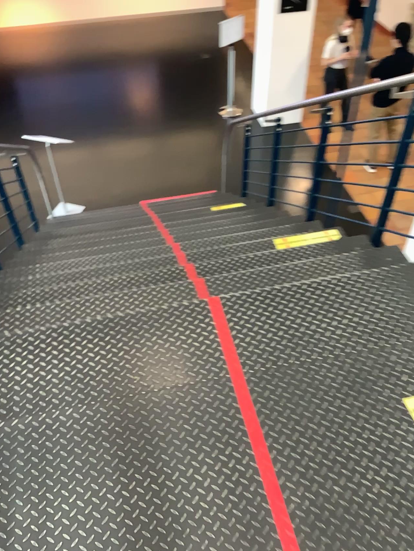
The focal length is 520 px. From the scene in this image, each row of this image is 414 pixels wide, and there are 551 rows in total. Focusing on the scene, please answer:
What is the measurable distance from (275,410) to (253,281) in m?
0.77

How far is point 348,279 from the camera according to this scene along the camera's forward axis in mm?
2231

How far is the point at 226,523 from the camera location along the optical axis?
4.92ft

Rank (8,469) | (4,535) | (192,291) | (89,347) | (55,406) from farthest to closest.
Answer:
(192,291)
(89,347)
(55,406)
(8,469)
(4,535)

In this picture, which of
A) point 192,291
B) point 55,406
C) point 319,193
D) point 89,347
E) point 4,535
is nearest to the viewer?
point 4,535

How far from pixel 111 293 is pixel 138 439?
3.19 feet

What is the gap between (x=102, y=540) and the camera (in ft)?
4.83

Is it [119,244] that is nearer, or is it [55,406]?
[55,406]

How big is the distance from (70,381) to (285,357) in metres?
0.78

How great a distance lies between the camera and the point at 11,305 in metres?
2.53

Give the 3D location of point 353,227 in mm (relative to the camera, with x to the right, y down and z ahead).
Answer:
(911, -297, 3246)

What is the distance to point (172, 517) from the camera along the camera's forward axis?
152 cm

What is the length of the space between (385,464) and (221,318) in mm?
777

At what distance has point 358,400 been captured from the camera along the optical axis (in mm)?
1793

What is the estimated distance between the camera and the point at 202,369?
1.89 metres

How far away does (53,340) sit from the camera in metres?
2.08

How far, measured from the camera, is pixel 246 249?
301 centimetres

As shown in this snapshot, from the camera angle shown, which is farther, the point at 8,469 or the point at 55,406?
the point at 55,406

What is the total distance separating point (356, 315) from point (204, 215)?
265 cm

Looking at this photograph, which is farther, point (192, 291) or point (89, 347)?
point (192, 291)

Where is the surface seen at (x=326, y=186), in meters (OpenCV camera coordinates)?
(0.80, -0.60, 3.49)

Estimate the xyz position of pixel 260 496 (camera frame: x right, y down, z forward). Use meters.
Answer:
(0.16, 0.66, 1.56)

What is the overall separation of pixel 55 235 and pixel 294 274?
9.15ft
